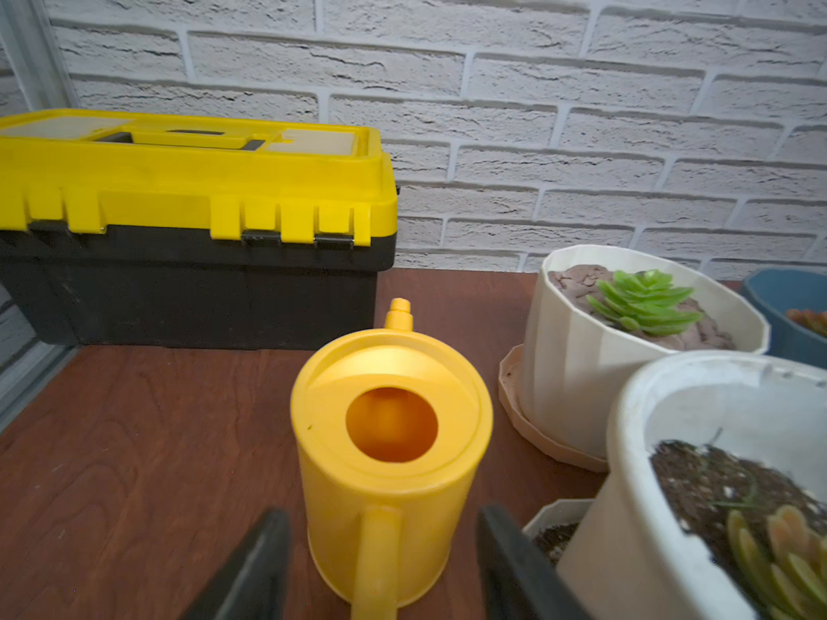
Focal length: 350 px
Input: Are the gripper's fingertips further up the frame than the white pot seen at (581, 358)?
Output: no
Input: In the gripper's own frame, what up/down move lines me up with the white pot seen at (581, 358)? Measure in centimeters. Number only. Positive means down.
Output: 3.2
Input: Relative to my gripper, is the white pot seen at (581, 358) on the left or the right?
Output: right
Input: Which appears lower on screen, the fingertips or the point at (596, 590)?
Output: the point at (596, 590)
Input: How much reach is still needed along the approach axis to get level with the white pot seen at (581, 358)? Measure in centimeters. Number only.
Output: 12.3
